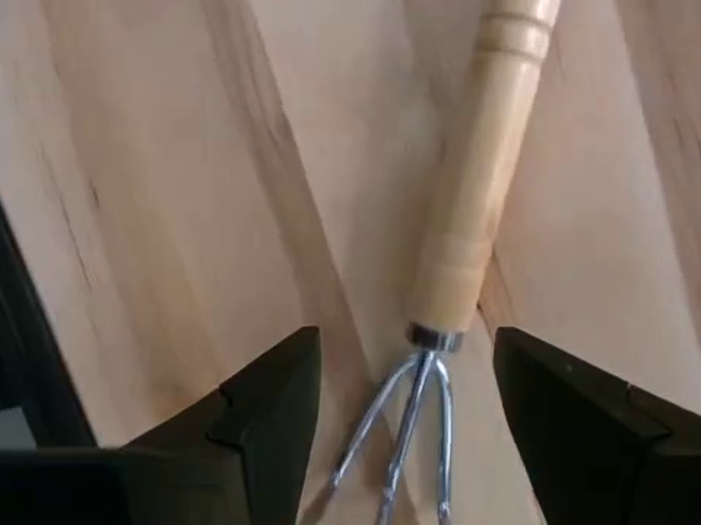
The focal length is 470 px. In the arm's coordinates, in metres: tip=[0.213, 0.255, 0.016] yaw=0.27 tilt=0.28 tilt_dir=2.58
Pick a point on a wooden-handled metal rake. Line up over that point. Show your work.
Wooden-handled metal rake: at (475, 190)
Going straight down, the gripper lands at: (423, 322)
Gap right in the image ≈ 0.013 m
Gap up in the image ≈ 0.035 m
Image right, in the arm's axes = (cos(yaw), sin(yaw)) = (cos(0.27), sin(0.27)) = (0.964, 0.267)
Image up, in the arm's axes = (-sin(yaw), cos(yaw)) = (-0.267, 0.964)
Move = gap right · image right + gap up · image up = 0.013 · (0.964, 0.267) + 0.035 · (-0.267, 0.964) = (0.003, 0.037) m
Goal = tip + move = (0.213, 0.255) + (0.003, 0.037) = (0.216, 0.292) m
Length of the move = √(0.003² + 0.037²) = 0.037 m
Already lined up (within 0.02 m)? 0.037 ≥ 0.02, so no
